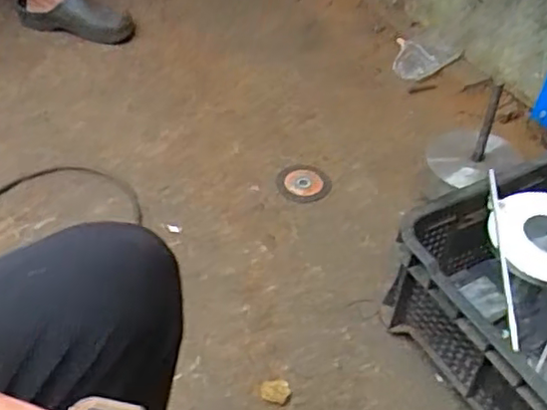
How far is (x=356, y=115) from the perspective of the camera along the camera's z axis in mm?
1410

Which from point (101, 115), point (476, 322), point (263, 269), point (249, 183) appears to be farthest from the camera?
point (101, 115)

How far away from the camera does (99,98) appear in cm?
135.3

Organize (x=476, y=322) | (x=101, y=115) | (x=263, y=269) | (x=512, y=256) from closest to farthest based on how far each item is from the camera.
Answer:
(x=476, y=322)
(x=512, y=256)
(x=263, y=269)
(x=101, y=115)

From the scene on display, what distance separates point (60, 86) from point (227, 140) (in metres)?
0.42

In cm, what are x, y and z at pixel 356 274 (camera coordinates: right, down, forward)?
(13.3, 11.2, 101.8)

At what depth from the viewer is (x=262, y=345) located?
91.8cm

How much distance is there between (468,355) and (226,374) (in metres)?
0.33

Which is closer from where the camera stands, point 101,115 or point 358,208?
point 358,208

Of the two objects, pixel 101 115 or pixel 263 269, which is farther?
pixel 101 115

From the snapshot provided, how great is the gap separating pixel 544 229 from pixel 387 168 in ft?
1.22

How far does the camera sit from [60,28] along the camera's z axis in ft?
4.67

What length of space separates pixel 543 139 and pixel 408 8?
52.9 centimetres

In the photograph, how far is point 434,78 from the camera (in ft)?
4.74

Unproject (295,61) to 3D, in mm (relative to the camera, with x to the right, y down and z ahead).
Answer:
(49, -318, 1442)

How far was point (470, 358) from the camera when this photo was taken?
2.676ft

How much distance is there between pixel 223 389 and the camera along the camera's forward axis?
86.4 centimetres

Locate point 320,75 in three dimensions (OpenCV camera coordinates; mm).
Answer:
(104, -287, 1441)

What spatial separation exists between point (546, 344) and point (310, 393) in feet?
1.14

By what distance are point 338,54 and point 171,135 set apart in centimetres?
50.3

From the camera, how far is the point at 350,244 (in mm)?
1068

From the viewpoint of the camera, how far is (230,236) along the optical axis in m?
1.07

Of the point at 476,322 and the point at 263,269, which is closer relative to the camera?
the point at 476,322
